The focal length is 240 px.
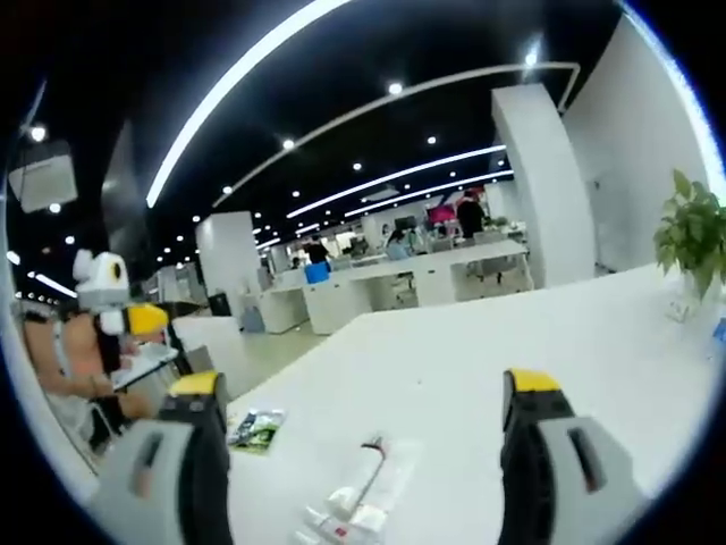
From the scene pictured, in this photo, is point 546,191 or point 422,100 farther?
point 422,100

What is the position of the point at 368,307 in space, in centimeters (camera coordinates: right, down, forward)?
(4.5, 48.0, 310.9)

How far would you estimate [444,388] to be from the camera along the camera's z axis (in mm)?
457

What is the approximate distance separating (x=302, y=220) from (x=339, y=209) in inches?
35.24

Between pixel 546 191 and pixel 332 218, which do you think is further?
pixel 332 218

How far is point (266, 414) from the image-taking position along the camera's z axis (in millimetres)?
478

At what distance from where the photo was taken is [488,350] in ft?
1.793

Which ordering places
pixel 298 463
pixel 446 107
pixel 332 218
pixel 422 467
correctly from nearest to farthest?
pixel 422 467 → pixel 298 463 → pixel 446 107 → pixel 332 218

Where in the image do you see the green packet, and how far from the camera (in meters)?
(256, 429), 0.415 meters

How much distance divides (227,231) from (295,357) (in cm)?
325.9

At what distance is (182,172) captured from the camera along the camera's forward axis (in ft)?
8.321

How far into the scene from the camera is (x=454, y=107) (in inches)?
101.91

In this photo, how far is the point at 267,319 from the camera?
12.320 ft

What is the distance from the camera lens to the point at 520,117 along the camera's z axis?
69.07 inches

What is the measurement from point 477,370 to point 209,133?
3.280 meters

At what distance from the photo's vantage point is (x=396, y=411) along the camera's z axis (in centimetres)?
42.4

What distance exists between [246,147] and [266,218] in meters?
2.820

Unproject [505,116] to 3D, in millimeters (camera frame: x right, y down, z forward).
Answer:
(1525, -1673, 1836)
